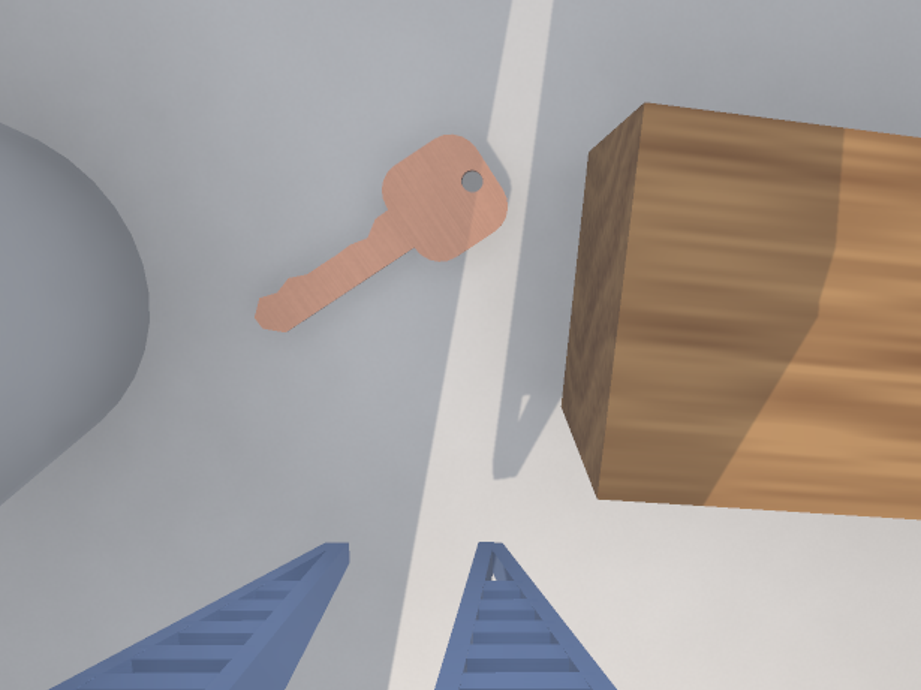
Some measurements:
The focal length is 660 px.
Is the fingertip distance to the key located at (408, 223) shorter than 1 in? no
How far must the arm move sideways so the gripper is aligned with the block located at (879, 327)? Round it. right by 7 cm
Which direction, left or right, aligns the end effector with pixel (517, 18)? right
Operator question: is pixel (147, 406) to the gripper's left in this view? yes
